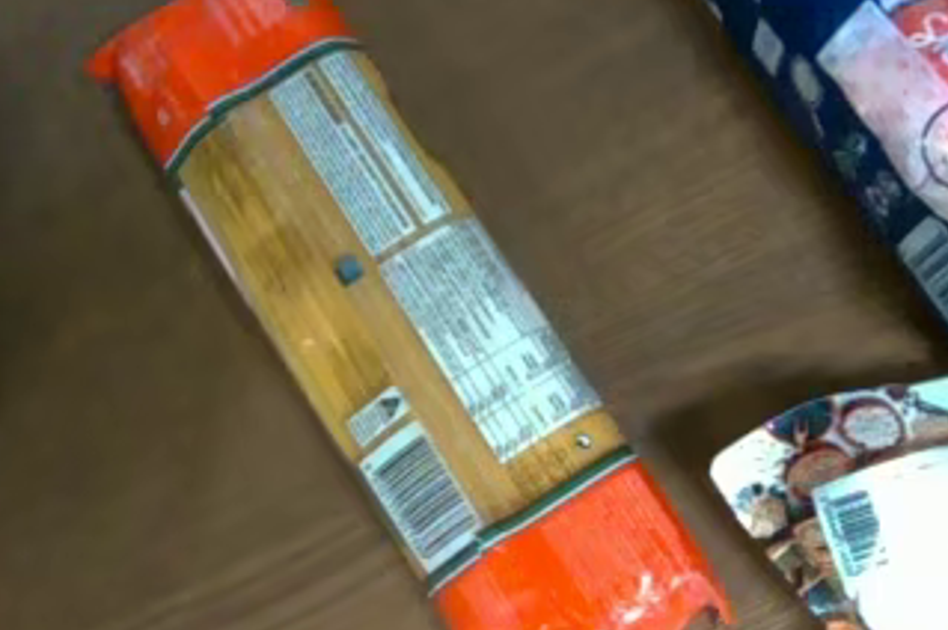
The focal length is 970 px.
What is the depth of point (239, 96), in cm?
34.5
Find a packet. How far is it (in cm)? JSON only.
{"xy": [554, 557], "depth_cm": 30.5}
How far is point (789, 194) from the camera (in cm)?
35.2
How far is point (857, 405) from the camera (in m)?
0.304
